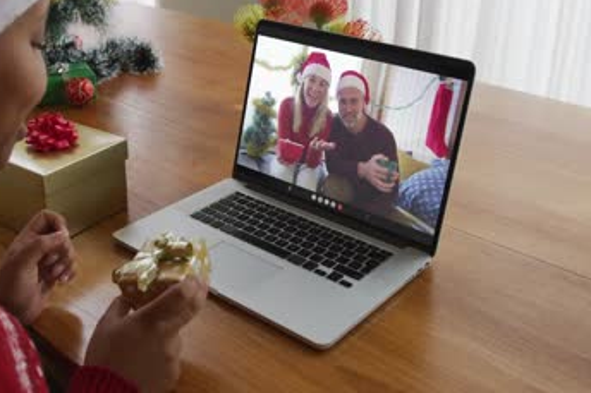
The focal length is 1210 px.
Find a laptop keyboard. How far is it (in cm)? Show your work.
Position in the image: (294, 237)
Opposite edges: (207, 206), (377, 266)
Apparent span = sqrt((377 - 207)^2 + (266 - 206)^2) = 180 px
Actual span ≈ 24.3 cm
Distance from the camera = focal length * actual span / apparent span = 1210 * 24.3 / 180 = 163.3 cm
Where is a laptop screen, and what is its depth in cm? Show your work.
Position in the image: (354, 129)
Opposite edges: (249, 79), (449, 175)
Apparent span = sqrt((449 - 249)^2 + (175 - 79)^2) = 222 px
Actual span ≈ 29.7 cm
Distance from the camera = focal length * actual span / apparent span = 1210 * 29.7 / 222 = 161.9 cm
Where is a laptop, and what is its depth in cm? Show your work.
Position in the image: (322, 210)
Opposite edges: (239, 306), (432, 55)
Apparent span = sqrt((432 - 239)^2 + (306 - 55)^2) = 317 px
Actual span ≈ 41.7 cm
Distance from the camera = focal length * actual span / apparent span = 1210 * 41.7 / 317 = 159.2 cm
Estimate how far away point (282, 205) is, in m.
1.708
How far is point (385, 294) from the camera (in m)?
1.509
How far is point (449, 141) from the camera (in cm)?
155.6
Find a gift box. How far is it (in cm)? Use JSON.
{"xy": [59, 182], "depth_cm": 164.2}
